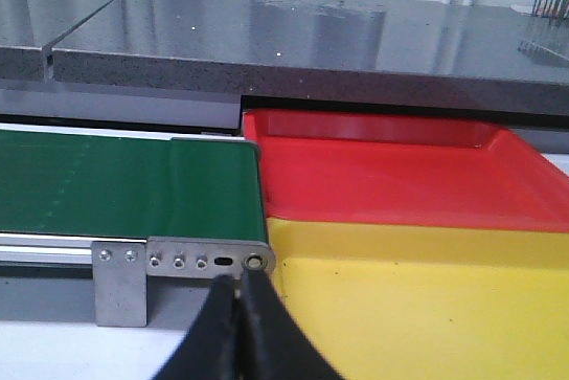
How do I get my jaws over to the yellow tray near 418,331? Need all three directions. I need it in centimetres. 12.0 right, 15.7 down and 19.9 forward
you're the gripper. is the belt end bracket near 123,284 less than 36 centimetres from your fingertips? yes
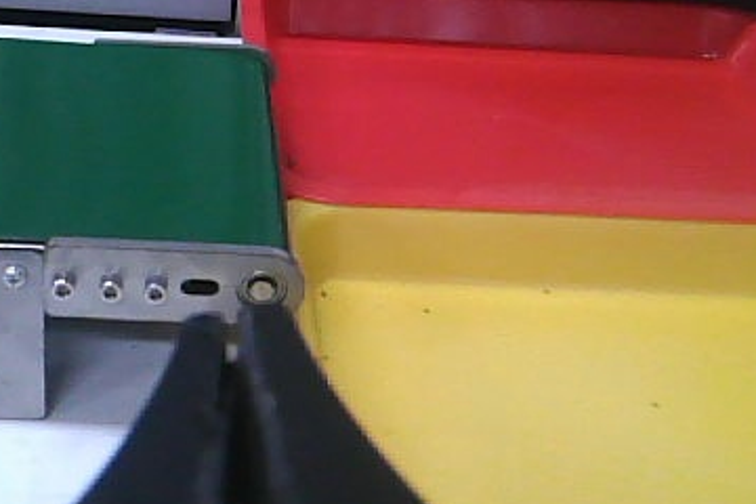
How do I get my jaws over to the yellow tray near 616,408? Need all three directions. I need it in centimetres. 13.1 right, 15.7 down and 20.9 forward
